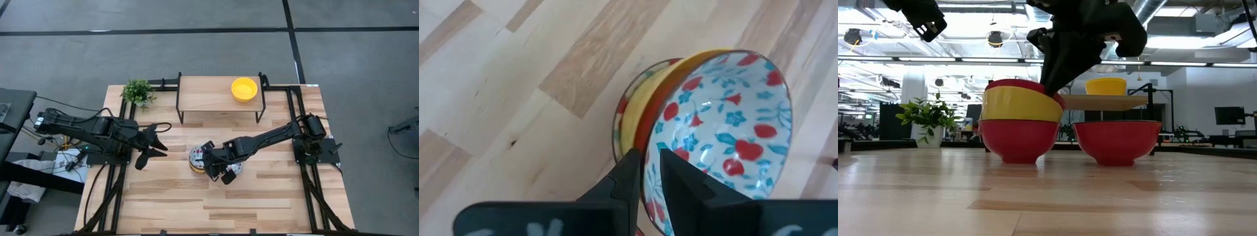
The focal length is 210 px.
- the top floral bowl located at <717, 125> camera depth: 17.2cm
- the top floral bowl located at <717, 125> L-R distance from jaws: right by 6.0cm
